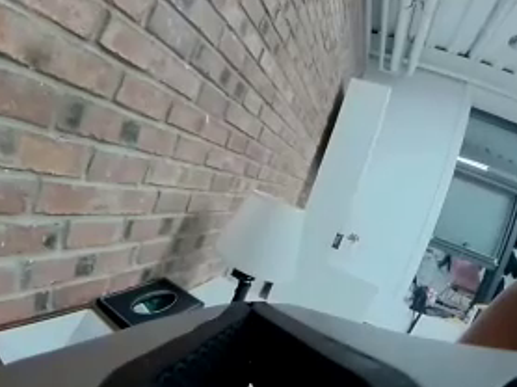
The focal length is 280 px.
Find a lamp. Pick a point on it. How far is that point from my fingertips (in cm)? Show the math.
Where the fingertips would meet: pixel (263, 289), depth ≈ 11.0 cm
Lamp: pixel (259, 240), depth ≈ 60.7 cm
Forward = object depth − fingertip depth = 60.7 − 11.0 = 49.7 cm
Right of the fingertips ≈ 2.5 cm
Down from the fingertips ≈ 12.6 cm
Straight-line distance = √(forward² + right² + down²) = √(49.7² + 2.5² + 12.6²) = 51.3 cm
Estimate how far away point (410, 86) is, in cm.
259.4
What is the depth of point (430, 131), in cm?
246.2
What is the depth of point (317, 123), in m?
1.57
